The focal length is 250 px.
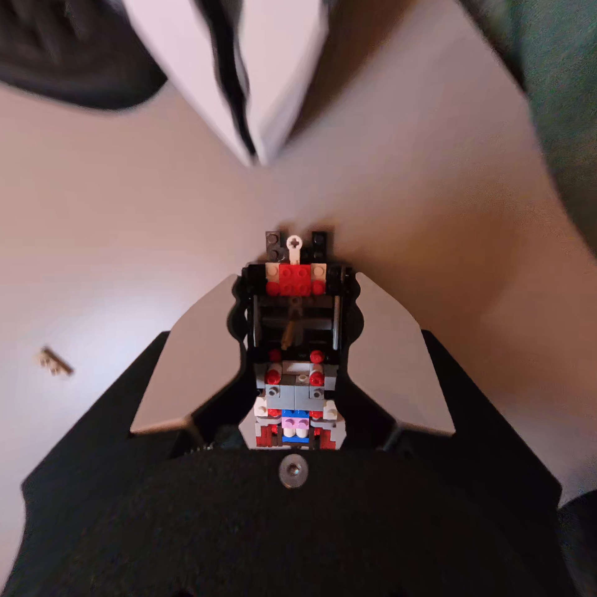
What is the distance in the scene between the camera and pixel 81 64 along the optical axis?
0.346 feet

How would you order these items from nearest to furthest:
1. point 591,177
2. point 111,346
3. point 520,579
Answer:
point 520,579 < point 591,177 < point 111,346

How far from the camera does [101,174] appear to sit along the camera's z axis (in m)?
0.133

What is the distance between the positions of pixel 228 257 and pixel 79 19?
0.108m

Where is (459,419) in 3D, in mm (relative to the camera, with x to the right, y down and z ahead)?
(40, 30, 63)

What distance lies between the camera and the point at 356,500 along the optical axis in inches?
1.78

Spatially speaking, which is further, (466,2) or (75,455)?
(466,2)

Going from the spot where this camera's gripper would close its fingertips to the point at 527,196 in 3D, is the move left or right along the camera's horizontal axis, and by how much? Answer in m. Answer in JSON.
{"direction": "right", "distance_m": 0.118}

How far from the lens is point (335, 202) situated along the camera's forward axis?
13.3 centimetres

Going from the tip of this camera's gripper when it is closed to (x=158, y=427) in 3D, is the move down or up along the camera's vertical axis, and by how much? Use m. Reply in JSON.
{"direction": "down", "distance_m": 0.040}

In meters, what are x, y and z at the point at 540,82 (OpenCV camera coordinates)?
(0.104, -0.093, 0.108)

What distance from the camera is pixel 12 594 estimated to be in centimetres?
3.8

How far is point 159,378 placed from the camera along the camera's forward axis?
7.2 centimetres

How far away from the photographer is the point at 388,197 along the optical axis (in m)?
0.131

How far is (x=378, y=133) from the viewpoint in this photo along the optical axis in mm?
123

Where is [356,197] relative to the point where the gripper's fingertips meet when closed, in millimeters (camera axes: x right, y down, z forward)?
(32, -44, -12)

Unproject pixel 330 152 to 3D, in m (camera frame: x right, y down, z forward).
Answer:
(0.016, -0.074, 0.126)

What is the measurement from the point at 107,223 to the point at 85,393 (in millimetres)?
119

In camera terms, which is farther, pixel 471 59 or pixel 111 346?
pixel 111 346

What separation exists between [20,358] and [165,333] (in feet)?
0.526

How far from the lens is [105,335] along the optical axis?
0.160 metres

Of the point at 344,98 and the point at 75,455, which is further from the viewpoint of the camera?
the point at 344,98

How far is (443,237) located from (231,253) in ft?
0.383

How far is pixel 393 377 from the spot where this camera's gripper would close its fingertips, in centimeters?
8.2

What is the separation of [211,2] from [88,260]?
137mm

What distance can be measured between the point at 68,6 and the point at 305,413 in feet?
0.682

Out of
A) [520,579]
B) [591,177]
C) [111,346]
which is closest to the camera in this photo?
[520,579]
